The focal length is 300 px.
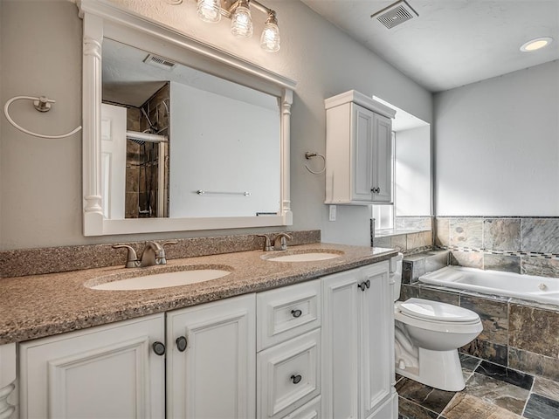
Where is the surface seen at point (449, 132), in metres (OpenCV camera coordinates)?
(1.95, -0.89, 3.45)

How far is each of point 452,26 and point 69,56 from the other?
2500 millimetres

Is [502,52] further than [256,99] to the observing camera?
Yes

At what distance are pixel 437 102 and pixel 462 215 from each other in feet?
4.42

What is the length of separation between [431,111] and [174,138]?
10.6 ft

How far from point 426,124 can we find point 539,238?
62.4 inches

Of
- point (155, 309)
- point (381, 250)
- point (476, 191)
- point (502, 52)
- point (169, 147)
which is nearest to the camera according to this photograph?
point (155, 309)

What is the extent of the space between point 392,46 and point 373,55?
16cm

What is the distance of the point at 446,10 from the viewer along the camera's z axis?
2068 millimetres

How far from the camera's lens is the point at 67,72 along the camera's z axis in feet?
3.66

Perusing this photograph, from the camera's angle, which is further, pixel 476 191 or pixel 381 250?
pixel 476 191

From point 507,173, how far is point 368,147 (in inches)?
76.0

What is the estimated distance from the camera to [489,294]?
92.4 inches

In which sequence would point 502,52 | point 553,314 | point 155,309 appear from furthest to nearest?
point 502,52
point 553,314
point 155,309

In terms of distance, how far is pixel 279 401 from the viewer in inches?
41.4

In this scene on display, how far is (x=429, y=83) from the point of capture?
3.29 m

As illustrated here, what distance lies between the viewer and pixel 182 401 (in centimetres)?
81

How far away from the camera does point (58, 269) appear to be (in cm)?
106

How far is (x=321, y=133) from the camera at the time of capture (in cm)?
211

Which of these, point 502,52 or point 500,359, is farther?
point 502,52

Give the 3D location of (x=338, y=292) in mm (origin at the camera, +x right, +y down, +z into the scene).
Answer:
(251, 356, 1284)

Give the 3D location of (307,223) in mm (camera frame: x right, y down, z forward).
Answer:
(190, 90, 2012)

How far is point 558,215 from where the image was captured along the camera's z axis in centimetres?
275
